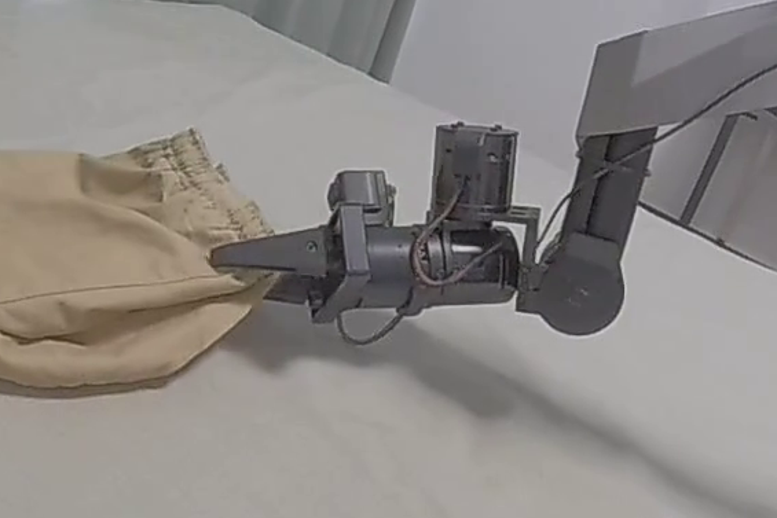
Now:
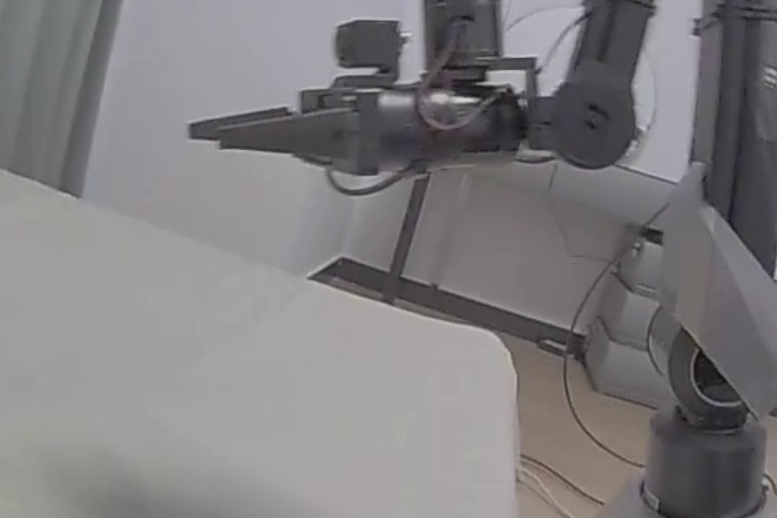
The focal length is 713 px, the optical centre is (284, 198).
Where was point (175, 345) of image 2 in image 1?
hidden
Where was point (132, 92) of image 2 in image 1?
[447, 1]
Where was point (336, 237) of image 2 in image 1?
hidden
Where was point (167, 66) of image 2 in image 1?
out of view
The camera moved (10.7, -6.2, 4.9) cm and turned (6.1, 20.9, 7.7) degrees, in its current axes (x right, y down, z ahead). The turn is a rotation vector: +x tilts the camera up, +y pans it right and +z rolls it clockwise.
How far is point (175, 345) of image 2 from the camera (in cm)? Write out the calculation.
In image 1: hidden, so can't triangulate
Depth by eye ≈ 84.5 cm
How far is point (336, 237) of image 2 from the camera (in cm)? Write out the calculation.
In image 1: hidden, so can't triangulate
Depth by eye ≈ 268.7 cm
